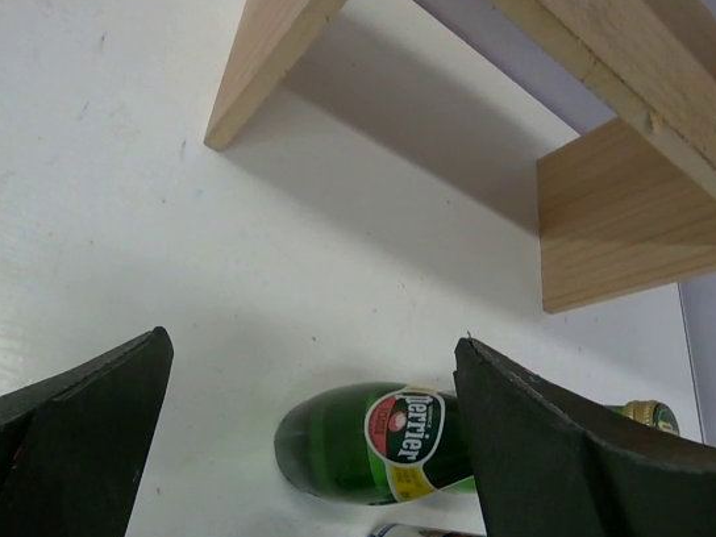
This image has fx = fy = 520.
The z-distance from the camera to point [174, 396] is 0.299m.
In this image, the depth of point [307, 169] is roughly 0.412m.
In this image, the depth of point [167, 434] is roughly 0.290m.
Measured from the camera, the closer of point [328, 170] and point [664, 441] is point [664, 441].
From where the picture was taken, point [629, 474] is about 0.064m away.
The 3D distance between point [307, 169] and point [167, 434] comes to 0.225m.
